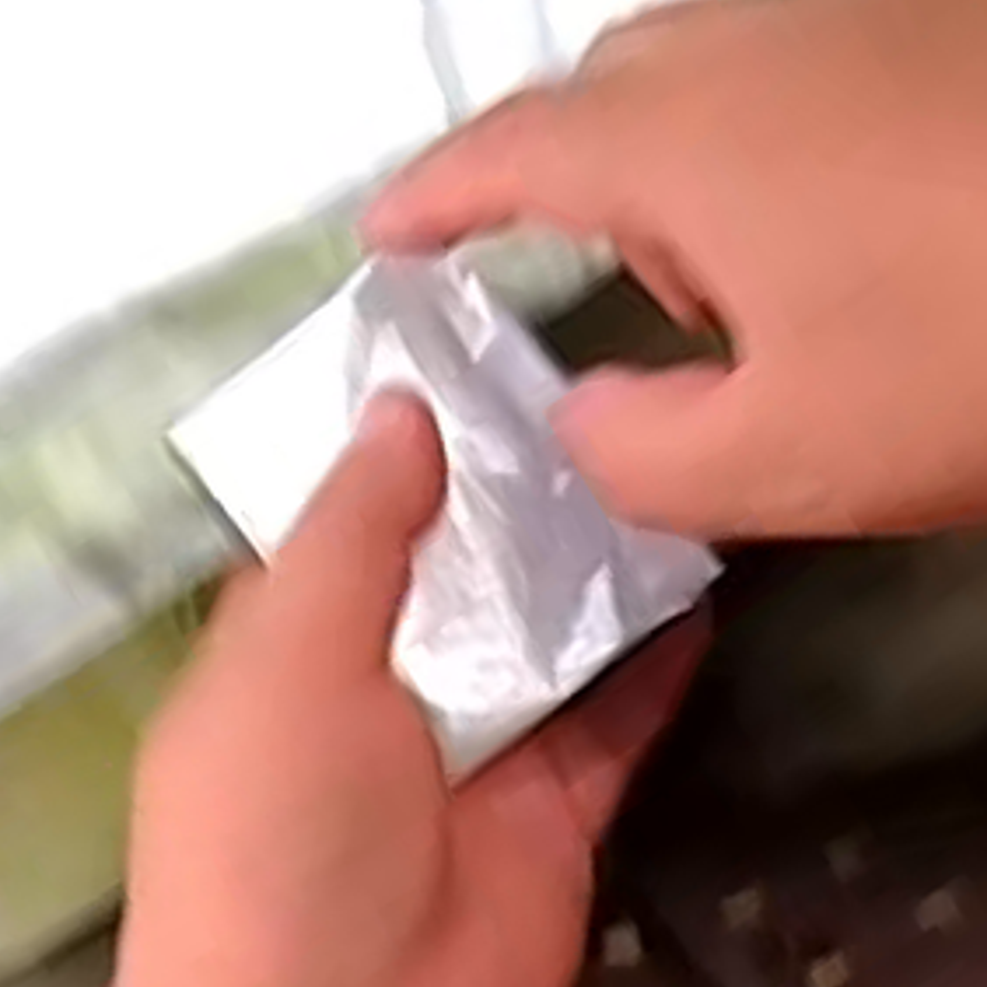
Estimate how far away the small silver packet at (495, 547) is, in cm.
36.2
